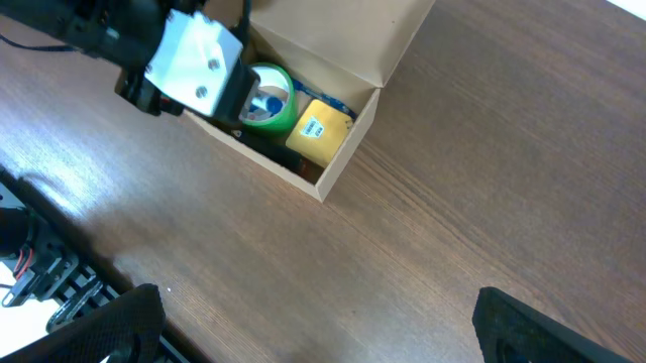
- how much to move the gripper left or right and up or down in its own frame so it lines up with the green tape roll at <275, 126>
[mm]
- left: 61 mm, down: 42 mm
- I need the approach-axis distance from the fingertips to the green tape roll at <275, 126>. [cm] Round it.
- 35 cm
